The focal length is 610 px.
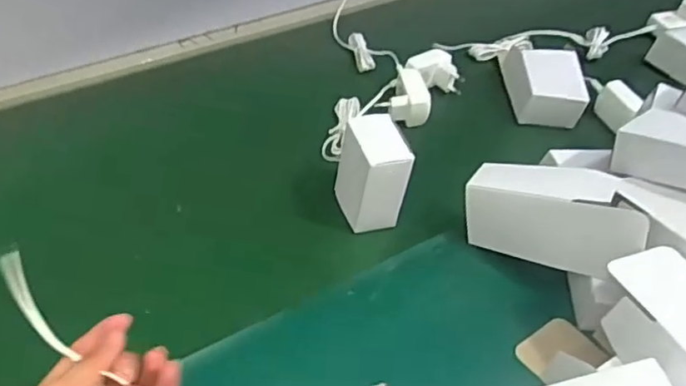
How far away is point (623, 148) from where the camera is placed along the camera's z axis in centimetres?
58.5

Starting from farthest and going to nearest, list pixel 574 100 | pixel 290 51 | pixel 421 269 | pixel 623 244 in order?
pixel 290 51, pixel 574 100, pixel 421 269, pixel 623 244

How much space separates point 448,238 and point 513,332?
11.1cm

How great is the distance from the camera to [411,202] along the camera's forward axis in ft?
2.06

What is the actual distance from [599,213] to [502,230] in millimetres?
82

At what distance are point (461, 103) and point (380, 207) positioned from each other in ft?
0.86

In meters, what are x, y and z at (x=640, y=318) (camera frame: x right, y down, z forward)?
(0.206, 0.090, 0.450)

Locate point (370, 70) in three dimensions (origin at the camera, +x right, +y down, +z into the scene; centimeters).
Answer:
(2.9, -15.2, 78.7)

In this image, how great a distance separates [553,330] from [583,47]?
1.668 feet

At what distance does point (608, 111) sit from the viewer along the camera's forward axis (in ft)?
2.46

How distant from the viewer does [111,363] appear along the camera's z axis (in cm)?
30.9

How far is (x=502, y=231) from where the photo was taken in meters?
0.56

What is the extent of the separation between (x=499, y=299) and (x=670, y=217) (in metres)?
0.16

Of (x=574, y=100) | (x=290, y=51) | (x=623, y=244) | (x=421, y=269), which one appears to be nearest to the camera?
(x=623, y=244)

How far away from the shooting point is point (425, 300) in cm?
53.9

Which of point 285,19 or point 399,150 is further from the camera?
point 285,19

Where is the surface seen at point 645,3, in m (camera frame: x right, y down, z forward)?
(0.478, -0.300, 1.076)

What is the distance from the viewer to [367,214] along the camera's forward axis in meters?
0.57

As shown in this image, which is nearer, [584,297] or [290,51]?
[584,297]

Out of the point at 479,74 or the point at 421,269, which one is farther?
the point at 479,74

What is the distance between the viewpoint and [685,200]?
557mm

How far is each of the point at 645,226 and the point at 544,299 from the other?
10.7 cm

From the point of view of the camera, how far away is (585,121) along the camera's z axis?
0.78m
